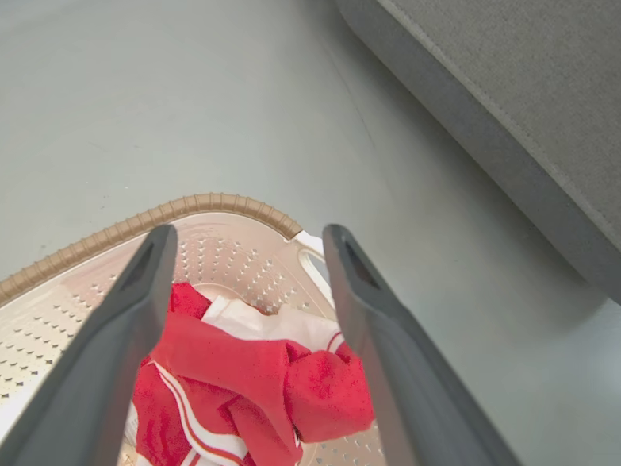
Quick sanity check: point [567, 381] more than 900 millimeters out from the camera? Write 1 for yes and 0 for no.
0
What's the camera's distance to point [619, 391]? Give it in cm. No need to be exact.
43 centimeters
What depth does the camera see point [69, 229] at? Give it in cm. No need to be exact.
34 centimeters
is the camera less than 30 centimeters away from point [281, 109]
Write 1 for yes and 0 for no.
0
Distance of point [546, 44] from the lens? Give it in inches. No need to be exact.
11 inches
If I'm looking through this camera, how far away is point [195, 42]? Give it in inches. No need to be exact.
17 inches
